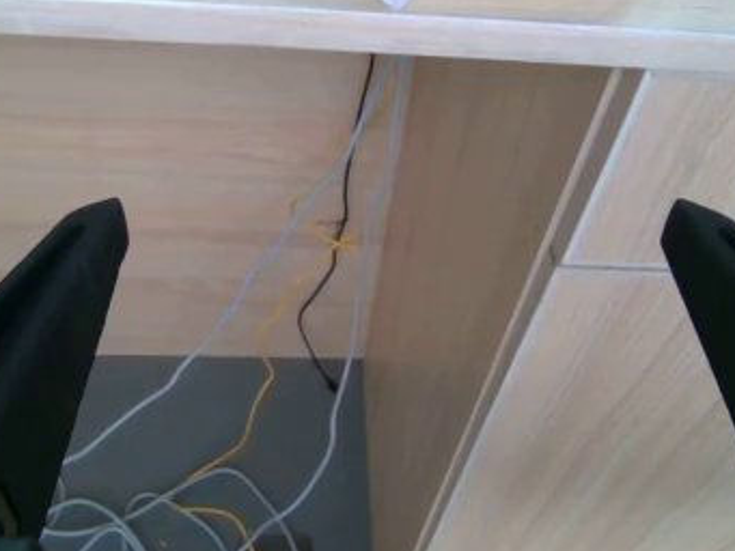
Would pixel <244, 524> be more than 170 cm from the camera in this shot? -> Nope.
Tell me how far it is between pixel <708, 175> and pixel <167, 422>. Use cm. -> My estimate is 99.6 cm.
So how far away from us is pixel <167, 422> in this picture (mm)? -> Estimated at 1172 mm.
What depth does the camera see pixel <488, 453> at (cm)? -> Close to 58.4 cm.
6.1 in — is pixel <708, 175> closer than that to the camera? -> Nope.
